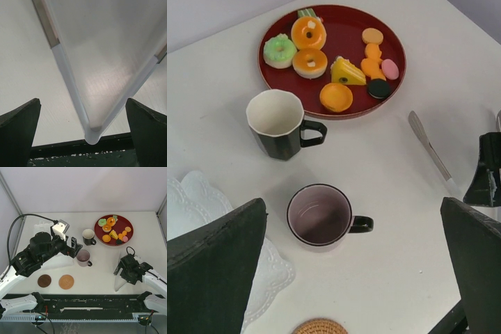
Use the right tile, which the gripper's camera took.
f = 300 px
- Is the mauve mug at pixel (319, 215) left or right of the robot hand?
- Should be left.
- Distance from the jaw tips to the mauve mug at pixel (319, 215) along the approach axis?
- Roughly 16.7 centimeters ahead of the tips.
